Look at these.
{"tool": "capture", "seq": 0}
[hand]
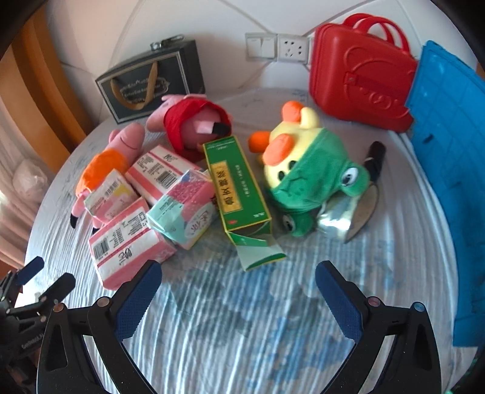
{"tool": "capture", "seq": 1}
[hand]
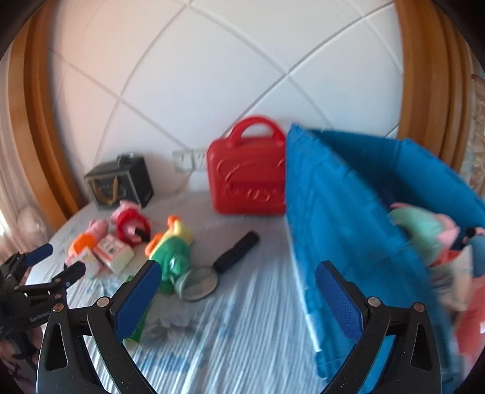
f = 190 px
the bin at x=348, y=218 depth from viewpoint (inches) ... 6.2
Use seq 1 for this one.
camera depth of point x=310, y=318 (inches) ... 12.2
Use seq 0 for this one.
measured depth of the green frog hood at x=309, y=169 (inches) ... 6.9
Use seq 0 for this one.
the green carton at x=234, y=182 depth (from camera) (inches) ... 8.9
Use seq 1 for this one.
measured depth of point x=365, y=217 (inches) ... 5.4
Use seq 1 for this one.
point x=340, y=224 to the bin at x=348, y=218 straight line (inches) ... 0.6
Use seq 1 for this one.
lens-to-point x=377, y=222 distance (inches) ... 4.8
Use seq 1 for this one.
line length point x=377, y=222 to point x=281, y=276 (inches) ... 12.6
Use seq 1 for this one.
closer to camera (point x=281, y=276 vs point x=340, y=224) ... point x=340, y=224
